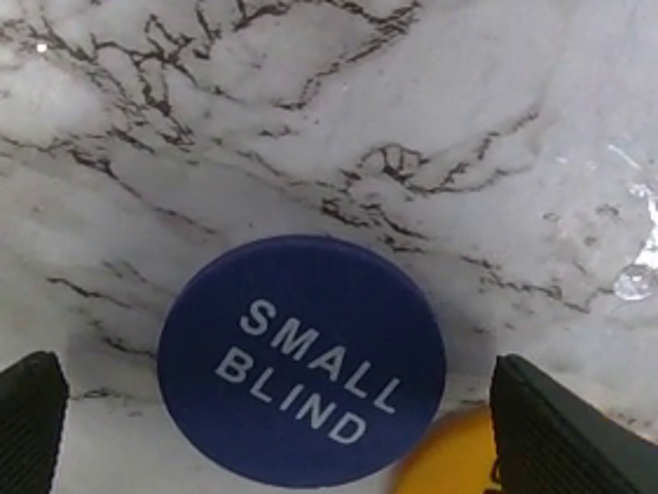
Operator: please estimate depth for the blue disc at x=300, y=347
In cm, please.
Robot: 14.5
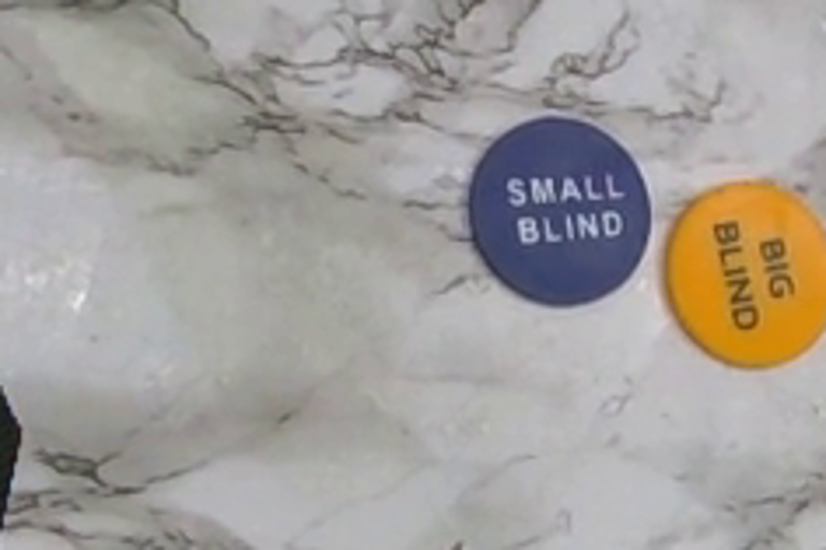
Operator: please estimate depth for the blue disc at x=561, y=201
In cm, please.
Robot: 34.6
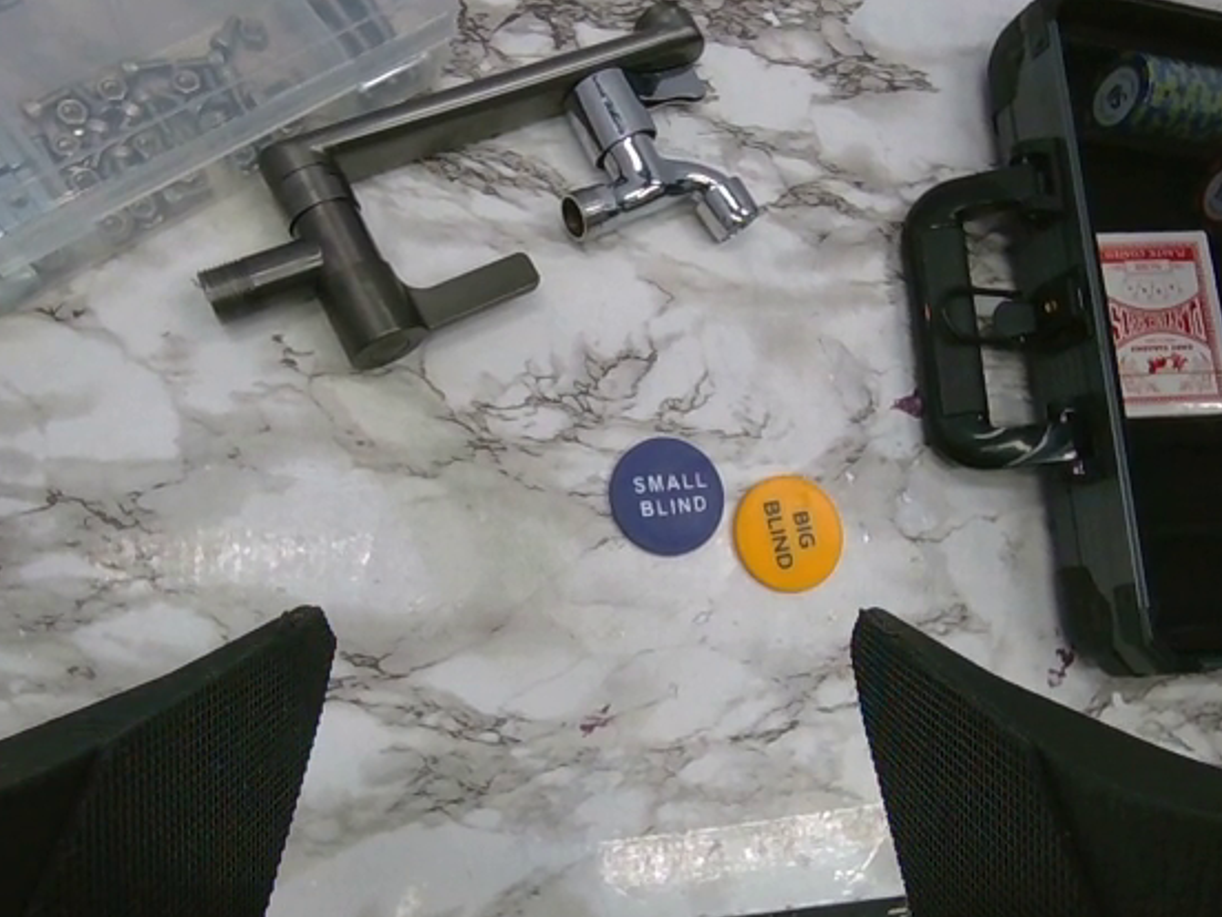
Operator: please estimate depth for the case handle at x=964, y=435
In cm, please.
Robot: 37.5
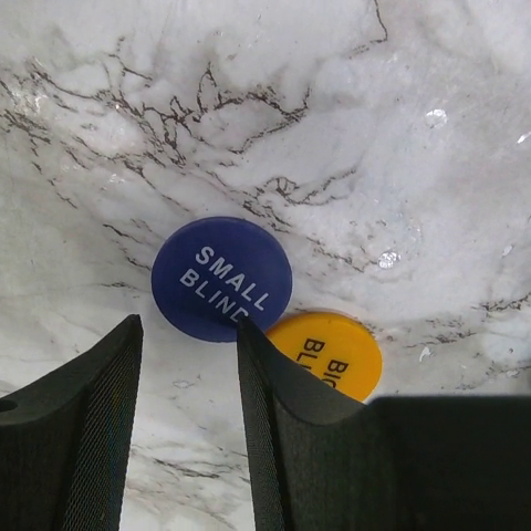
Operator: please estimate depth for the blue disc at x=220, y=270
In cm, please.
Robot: 14.1
